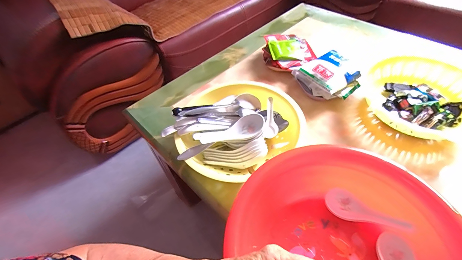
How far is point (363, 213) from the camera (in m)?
0.362
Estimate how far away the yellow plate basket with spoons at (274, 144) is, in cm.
50.0
